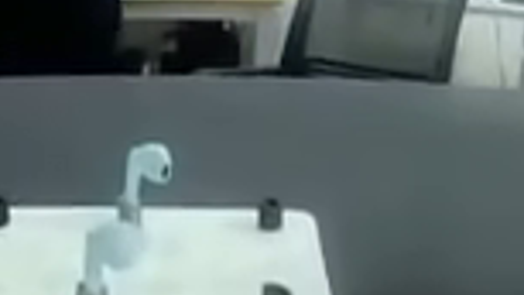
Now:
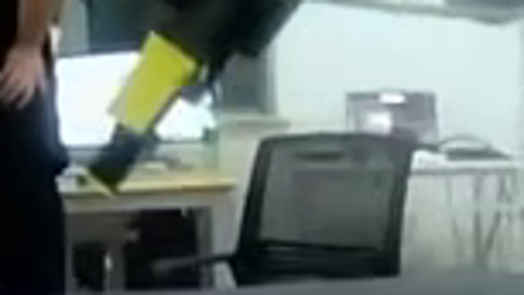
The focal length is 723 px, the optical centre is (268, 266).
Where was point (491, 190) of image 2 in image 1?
out of view
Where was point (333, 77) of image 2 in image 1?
out of view
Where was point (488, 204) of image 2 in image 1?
out of view
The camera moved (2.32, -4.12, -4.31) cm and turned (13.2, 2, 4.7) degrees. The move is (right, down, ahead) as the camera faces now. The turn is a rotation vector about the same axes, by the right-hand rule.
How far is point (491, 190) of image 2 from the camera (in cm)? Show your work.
In image 1: out of view, so can't triangulate
Depth ≈ 266.9 cm
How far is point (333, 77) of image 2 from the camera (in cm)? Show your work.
In image 1: out of view, so can't triangulate
Depth ≈ 281.1 cm
